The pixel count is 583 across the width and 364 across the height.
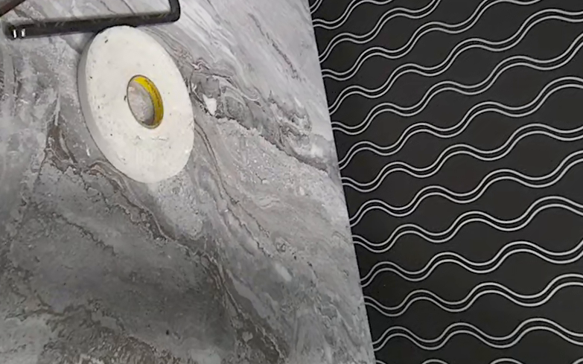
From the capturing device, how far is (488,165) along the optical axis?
692 millimetres

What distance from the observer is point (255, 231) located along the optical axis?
1.638ft

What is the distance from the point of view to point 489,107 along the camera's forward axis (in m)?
0.70

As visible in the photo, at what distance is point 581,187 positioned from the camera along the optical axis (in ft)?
2.12

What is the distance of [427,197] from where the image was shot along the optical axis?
2.374ft

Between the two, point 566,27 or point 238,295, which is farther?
point 566,27

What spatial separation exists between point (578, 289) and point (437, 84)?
0.28 meters

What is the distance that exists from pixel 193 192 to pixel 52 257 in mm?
158

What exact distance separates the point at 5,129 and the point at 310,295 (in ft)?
1.25

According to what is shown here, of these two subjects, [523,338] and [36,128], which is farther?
[523,338]

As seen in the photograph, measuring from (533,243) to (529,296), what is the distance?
5.7 centimetres

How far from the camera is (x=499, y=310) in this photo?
66.8 cm

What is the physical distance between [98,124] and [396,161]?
19.59 inches

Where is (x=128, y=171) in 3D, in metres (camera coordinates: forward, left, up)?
(0.352, 0.121, 0.008)

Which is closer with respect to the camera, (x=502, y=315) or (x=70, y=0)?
(x=70, y=0)

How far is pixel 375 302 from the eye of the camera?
74.1 centimetres

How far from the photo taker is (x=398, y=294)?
2.385ft

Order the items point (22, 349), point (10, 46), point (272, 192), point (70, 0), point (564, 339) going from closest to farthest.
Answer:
1. point (22, 349)
2. point (10, 46)
3. point (70, 0)
4. point (272, 192)
5. point (564, 339)

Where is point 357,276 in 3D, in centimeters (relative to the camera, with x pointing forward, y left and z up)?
(69.3, -7.6, -11.5)

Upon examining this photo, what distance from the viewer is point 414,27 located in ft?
2.49

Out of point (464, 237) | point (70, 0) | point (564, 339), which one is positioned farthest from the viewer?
point (464, 237)

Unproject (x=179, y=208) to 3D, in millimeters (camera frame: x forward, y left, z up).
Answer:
(401, 94, -20)

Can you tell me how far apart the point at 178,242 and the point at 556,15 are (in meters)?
0.53
